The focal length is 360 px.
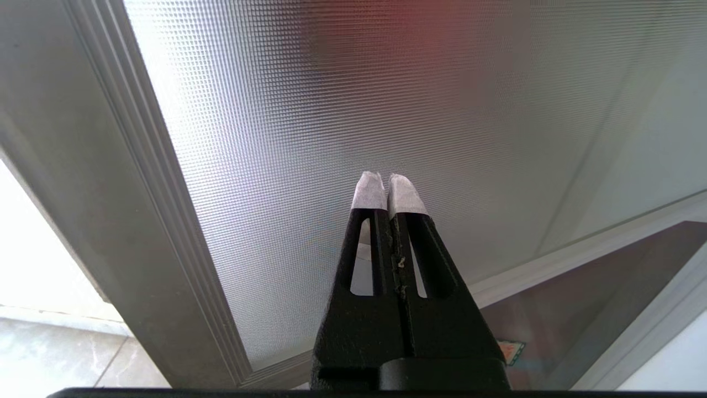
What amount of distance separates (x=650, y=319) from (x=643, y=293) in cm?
5.9

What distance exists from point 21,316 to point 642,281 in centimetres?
175.0

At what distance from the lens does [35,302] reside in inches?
46.78

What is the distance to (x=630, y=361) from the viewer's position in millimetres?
571

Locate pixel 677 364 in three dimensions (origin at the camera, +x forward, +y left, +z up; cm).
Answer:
(53.1, -48.5, -24.3)

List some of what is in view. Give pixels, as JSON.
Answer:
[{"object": "door", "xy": [343, 93]}]

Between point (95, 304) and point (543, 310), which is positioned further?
point (95, 304)

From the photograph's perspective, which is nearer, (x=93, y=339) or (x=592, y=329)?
(x=592, y=329)

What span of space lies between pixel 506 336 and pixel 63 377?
1.326 metres

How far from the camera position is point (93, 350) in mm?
1188

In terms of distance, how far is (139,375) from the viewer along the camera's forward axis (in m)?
1.137

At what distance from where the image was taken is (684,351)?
513 millimetres

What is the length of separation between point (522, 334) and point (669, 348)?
0.199 meters

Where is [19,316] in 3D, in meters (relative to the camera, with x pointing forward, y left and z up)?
(1.238, 1.165, -0.399)

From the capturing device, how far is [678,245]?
433 mm

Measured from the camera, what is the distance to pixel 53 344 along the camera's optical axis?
1.199m

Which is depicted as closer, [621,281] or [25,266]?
[621,281]

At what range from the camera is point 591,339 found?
57.7 centimetres
